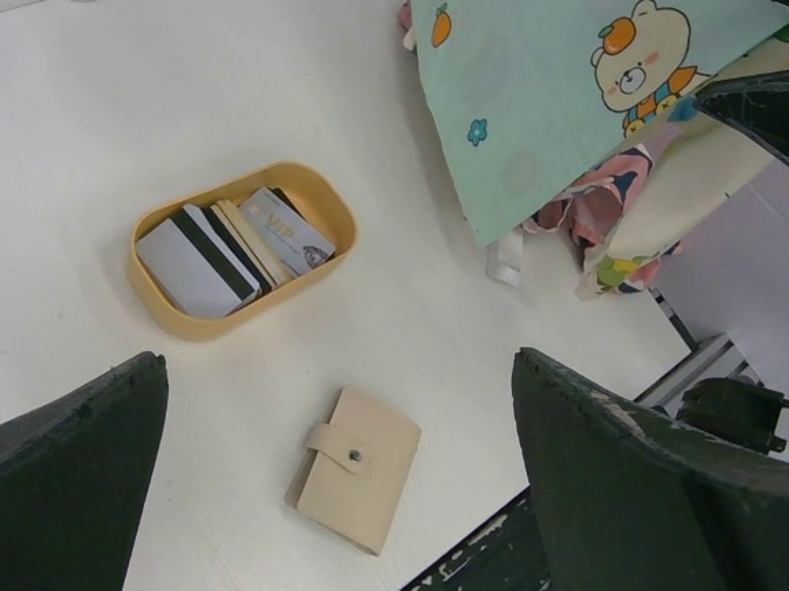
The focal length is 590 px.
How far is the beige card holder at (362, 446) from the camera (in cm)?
43.6
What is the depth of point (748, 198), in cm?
69.3
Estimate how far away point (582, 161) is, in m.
0.435
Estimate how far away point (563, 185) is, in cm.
45.0
